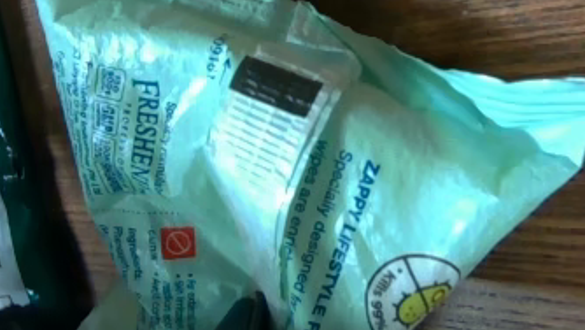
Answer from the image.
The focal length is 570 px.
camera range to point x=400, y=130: 71 mm
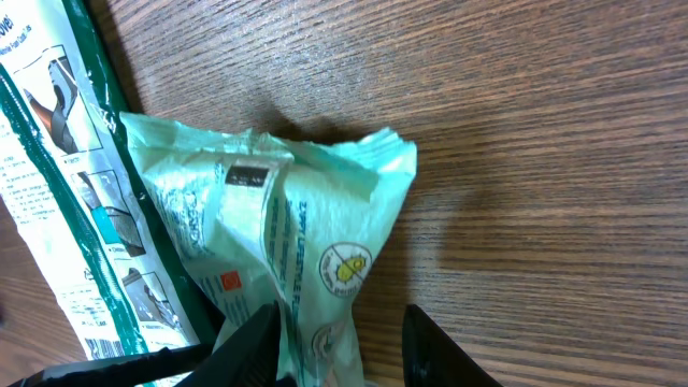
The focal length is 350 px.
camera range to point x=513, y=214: 91 mm
